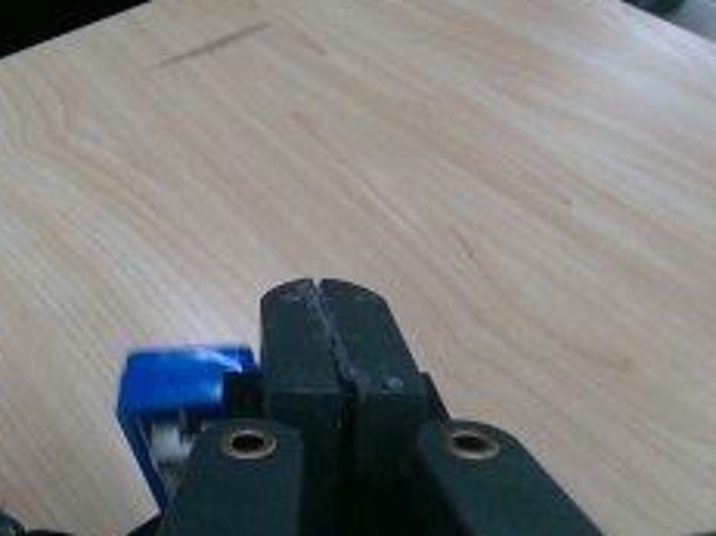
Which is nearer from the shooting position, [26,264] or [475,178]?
[26,264]

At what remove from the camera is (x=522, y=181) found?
0.35 metres

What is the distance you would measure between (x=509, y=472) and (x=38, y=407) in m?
0.23

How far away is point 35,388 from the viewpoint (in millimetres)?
255

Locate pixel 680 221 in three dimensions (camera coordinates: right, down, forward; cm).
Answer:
(15.1, -2.1, 34.4)

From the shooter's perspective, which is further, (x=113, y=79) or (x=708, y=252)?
(x=113, y=79)

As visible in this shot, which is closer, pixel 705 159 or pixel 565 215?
pixel 565 215

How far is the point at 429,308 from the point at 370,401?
223 mm

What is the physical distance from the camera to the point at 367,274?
30.8 cm

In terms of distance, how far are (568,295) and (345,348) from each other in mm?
241

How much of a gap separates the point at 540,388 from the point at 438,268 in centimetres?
7.0

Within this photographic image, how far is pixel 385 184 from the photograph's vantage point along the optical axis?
1.142 ft

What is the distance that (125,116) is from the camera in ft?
1.22

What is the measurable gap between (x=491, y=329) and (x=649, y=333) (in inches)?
2.58

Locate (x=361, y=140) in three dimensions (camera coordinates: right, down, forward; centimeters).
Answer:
(0.0, -6.8, 36.9)

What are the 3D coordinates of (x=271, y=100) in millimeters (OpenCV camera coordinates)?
(-50, -96, 388)

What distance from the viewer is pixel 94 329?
0.904ft

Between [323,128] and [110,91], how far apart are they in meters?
0.13

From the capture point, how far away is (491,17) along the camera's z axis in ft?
1.50

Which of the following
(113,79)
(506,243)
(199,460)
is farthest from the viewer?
(113,79)

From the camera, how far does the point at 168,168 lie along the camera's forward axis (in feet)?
1.13

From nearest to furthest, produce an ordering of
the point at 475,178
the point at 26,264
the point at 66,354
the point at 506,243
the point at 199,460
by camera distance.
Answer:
the point at 199,460, the point at 66,354, the point at 26,264, the point at 506,243, the point at 475,178

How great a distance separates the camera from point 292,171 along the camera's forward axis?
1.146 ft
